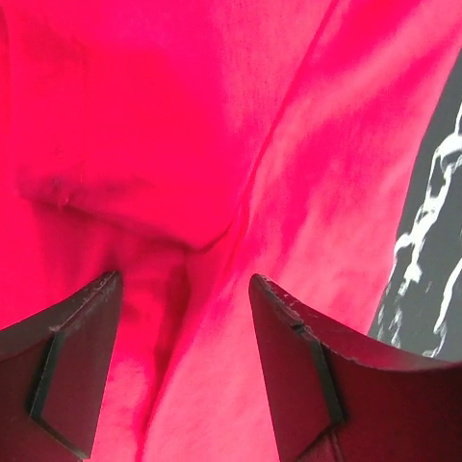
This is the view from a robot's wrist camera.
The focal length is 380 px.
fingertips to the red cloth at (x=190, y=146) along approach axis - 0.031 m
